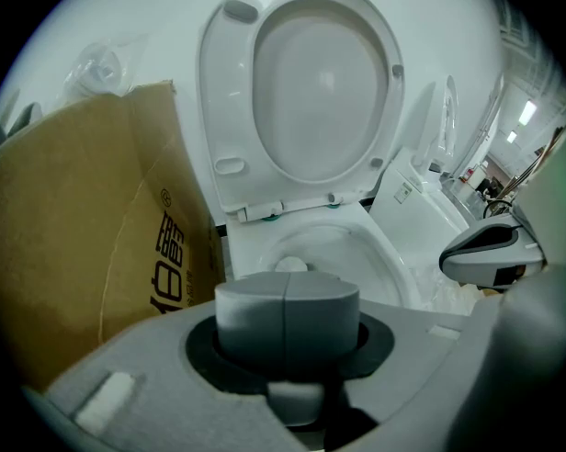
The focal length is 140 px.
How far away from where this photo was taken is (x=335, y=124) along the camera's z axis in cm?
19.2

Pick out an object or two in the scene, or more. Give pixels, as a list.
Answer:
- cardboard box (92, 221)

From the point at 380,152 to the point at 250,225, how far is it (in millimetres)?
321

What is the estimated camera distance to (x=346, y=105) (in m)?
0.171

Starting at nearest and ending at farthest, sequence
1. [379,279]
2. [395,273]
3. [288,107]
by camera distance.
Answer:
[288,107] < [395,273] < [379,279]

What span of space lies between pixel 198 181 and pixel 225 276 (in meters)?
0.396

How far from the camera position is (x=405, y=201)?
0.557m

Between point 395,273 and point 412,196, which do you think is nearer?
point 395,273

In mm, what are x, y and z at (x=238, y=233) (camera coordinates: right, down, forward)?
(-87, 15, 264)

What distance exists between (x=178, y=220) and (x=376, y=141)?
16.78 inches

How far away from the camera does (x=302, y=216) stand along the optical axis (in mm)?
313

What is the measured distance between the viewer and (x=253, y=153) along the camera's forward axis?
175 millimetres

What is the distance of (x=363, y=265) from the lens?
33.2 cm

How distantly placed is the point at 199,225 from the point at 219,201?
8.64 inches

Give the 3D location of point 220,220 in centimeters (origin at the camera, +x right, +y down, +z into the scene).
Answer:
(-29.4, -2.3, 61.5)

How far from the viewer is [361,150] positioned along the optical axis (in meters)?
0.233

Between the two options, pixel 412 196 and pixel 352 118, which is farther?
pixel 412 196

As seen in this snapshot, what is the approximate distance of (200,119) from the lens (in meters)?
0.123
